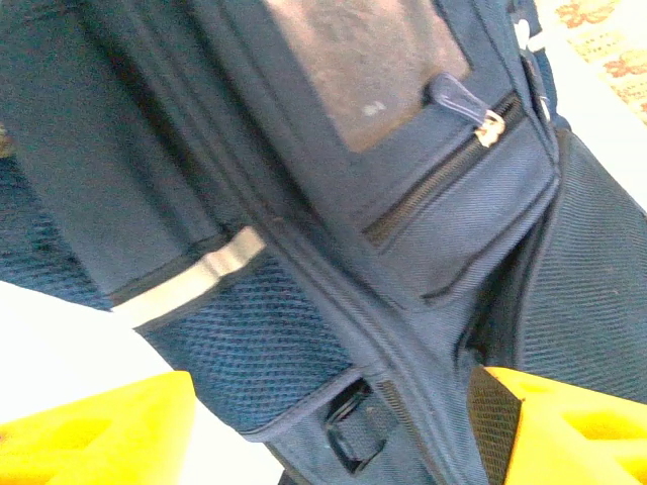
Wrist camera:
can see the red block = False.
